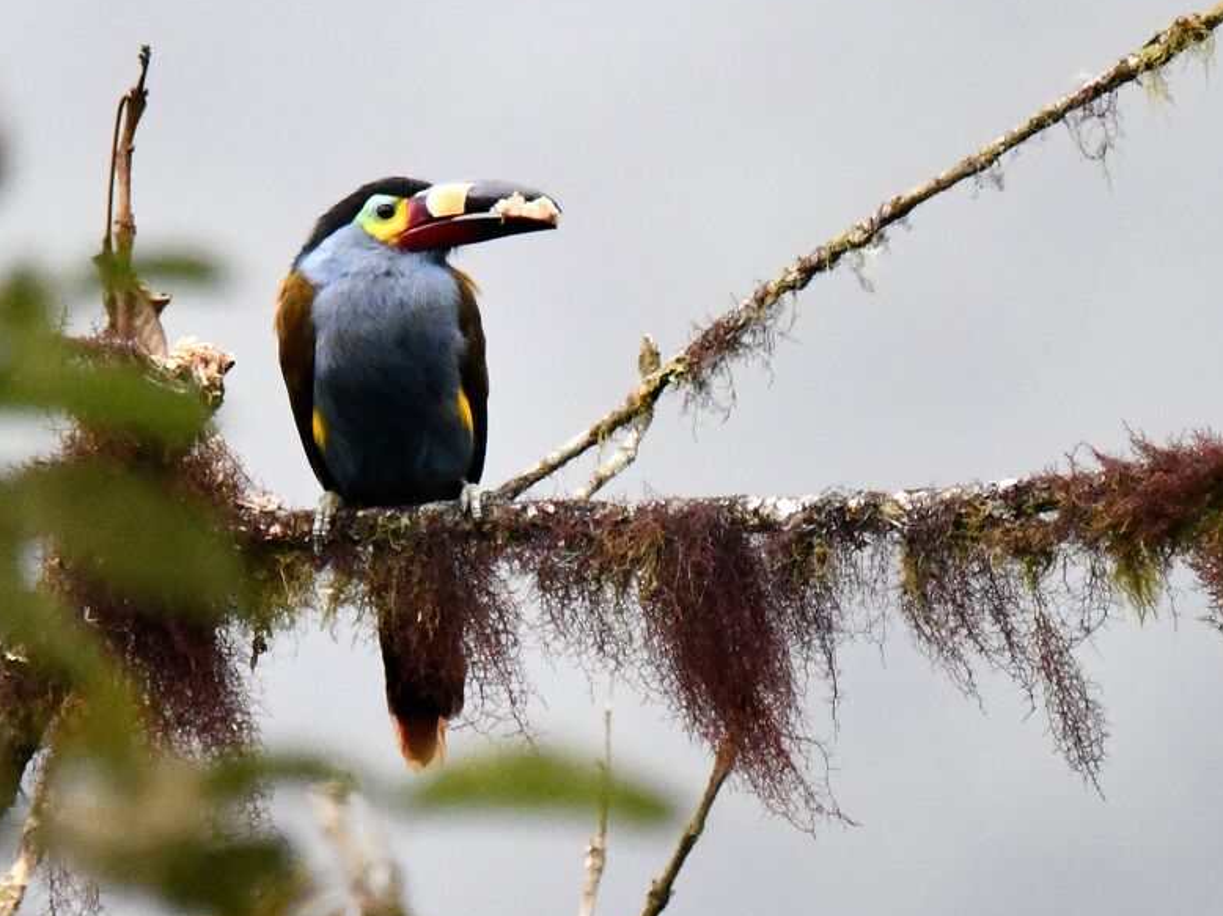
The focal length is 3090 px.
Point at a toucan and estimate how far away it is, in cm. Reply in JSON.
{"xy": [400, 384], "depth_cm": 212.7}
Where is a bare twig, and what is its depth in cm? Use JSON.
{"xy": [590, 869], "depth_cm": 181.3}
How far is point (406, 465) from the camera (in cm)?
213.7
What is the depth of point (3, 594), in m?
0.706
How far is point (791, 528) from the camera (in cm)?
185.5
